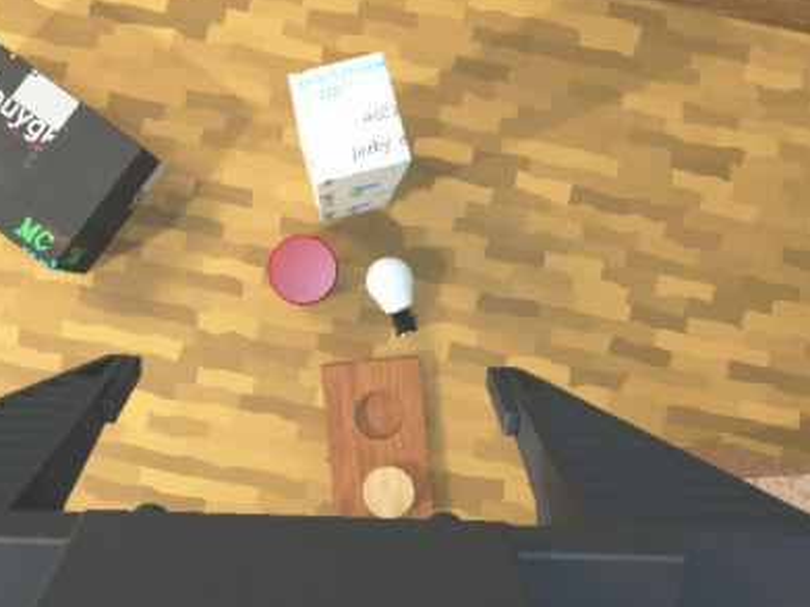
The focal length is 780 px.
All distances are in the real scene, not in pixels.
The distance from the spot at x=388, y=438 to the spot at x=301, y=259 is 12.8 centimetres.
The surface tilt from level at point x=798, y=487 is 1 deg.
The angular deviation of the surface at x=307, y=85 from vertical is 90 deg.
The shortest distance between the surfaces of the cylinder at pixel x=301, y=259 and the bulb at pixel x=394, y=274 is 1.9 centimetres.
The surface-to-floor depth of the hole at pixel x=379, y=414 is 0.8 centimetres.
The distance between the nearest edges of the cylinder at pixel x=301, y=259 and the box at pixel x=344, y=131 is 1.4 centimetres.
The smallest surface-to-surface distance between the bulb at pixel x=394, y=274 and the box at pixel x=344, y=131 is 3.4 centimetres.
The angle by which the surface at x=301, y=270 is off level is 0 deg.
